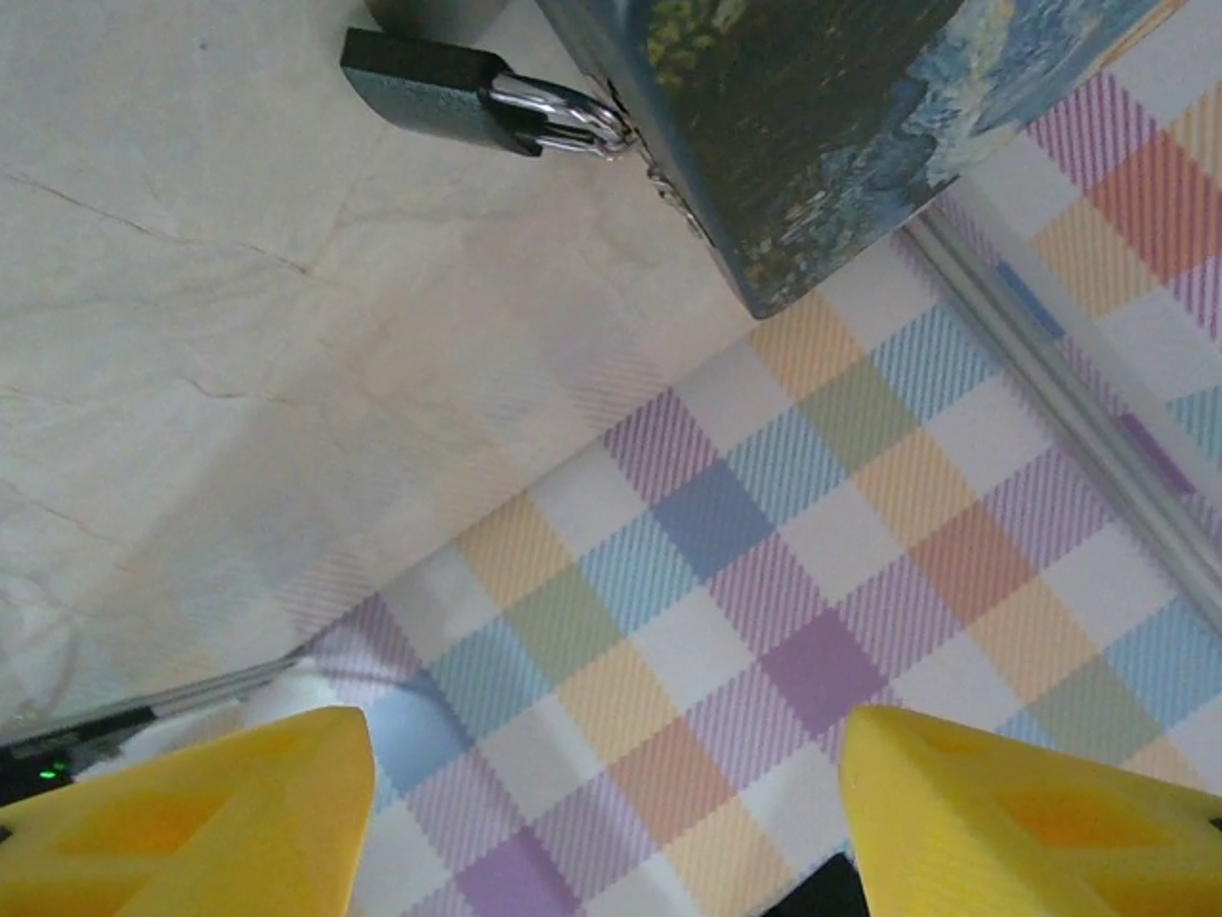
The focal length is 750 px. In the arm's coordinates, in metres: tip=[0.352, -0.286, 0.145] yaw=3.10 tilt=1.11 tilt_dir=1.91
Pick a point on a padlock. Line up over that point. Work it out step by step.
Padlock: pixel (430, 86)
Where the gripper would land: (78, 23)
Gap right in the image ≈ 0.039 m
Gap up in the image ≈ -0.022 m
Image right, in the arm's axes = (cos(yaw), sin(yaw)) = (cos(3.10), sin(3.10)) = (-0.999, 0.042)
Image up, in the arm's axes = (-sin(yaw), cos(yaw)) = (-0.042, -0.999)
Move = gap right × image right + gap up × image up = 0.039 × (-0.999, 0.042) + (-0.022) × (-0.042, -0.999) = (-0.038, 0.024) m
Goal = tip + move = (0.352, -0.286) + (-0.038, 0.024) = (0.314, -0.262) m
Distance to move = √((-0.038)² + 0.024²) = 0.045 m
Already lined up (within 0.02 m)? 0.045 ≥ 0.02, so no
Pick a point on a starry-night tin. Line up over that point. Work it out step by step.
Starry-night tin: pixel (841, 115)
Where the gripper would land: (78, 23)
Gap right in the image ≈ 0.075 m
Gap up in the image ≈ 0.003 m
Image right, in the arm's axes = (cos(yaw), sin(yaw)) = (cos(3.10), sin(3.10)) = (-0.999, 0.042)
Image up, in the arm's axes = (-sin(yaw), cos(yaw)) = (-0.042, -0.999)
Move = gap right × image right + gap up × image up = 0.075 × (-0.999, 0.042) + 0.003 × (-0.042, -0.999) = (-0.075, 0.000) m
Goal = tip + move = (0.352, -0.286) + (-0.075, 0.000) = (0.277, -0.286) m
Distance to move = √((-0.075)² + 0.000²) = 0.075 m
Already lined up (within 0.02 m)? 0.075 ≥ 0.02, so no
